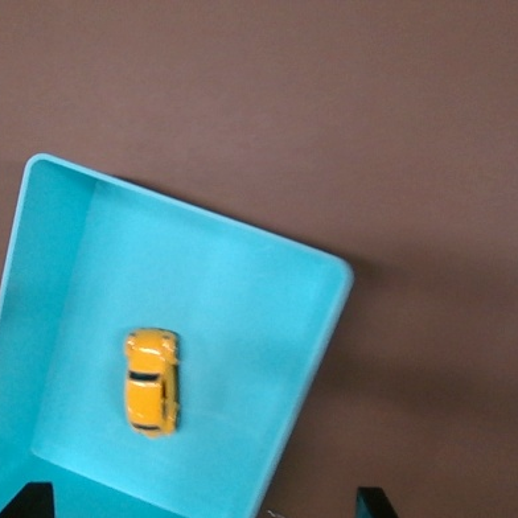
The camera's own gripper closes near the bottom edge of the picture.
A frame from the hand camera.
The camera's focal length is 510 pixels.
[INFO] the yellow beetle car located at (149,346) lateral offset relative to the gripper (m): 0.070 to the left
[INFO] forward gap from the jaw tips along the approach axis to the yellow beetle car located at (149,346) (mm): 304
